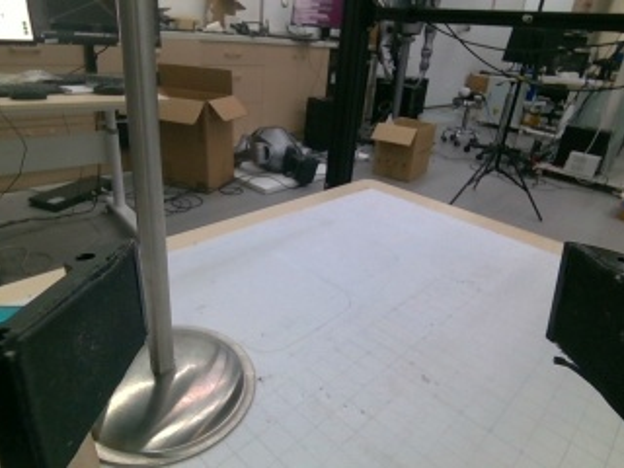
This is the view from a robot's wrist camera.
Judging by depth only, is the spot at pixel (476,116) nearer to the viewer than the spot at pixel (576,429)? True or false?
False
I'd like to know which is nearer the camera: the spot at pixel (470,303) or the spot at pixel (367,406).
the spot at pixel (367,406)
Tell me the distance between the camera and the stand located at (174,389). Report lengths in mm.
It's 330 mm away.
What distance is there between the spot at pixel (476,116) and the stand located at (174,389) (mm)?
Looks like 4961 mm.
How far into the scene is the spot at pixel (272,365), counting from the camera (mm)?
Its depth is about 376 mm.
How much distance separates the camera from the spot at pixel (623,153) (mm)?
Approximately 3912 mm.
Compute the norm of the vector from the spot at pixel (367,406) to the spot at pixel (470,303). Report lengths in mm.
About 214 mm.
